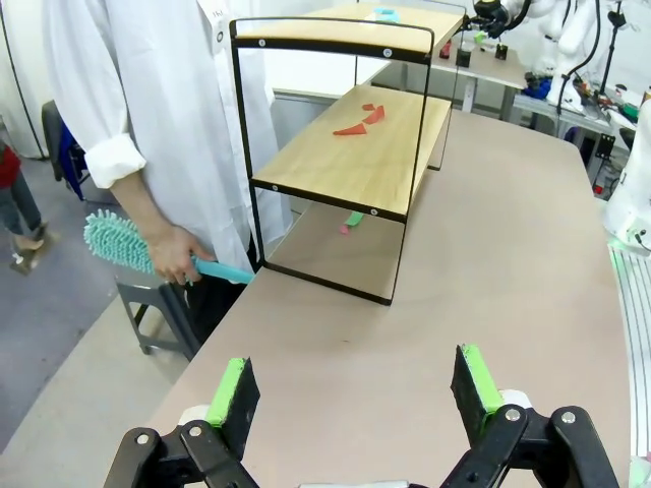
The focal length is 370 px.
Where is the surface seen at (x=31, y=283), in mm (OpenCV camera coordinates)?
(-1661, 182, 1573)

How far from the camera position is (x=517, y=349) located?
1.482 ft

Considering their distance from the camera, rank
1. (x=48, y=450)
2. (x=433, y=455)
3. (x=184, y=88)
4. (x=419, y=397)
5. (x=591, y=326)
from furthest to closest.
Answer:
(x=48, y=450)
(x=184, y=88)
(x=591, y=326)
(x=419, y=397)
(x=433, y=455)

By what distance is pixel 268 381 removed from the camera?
426 millimetres

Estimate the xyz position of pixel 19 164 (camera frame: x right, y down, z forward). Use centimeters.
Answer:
(-185.6, -51.7, 160.9)

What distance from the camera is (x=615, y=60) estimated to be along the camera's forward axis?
6.879 ft

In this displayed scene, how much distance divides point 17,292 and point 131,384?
102.0 cm

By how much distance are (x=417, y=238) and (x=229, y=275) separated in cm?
38.0

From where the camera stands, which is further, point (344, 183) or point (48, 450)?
point (48, 450)

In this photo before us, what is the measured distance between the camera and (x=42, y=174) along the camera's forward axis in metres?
2.387

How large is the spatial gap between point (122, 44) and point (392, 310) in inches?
22.39

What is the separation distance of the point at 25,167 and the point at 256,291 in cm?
344.9

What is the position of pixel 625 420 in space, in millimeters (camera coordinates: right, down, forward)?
(408, 234, 350)

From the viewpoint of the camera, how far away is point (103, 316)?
1530 millimetres

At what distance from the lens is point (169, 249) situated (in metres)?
0.675

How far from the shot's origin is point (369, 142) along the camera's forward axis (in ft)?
1.714

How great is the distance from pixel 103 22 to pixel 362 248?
1.833 feet

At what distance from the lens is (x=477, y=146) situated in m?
0.869

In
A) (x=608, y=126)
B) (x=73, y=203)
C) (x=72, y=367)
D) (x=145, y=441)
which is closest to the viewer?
(x=145, y=441)

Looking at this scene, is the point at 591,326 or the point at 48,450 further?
the point at 48,450

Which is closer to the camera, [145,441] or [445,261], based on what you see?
[145,441]

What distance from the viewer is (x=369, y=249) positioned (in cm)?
59.5

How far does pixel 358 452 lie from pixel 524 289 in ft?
1.184
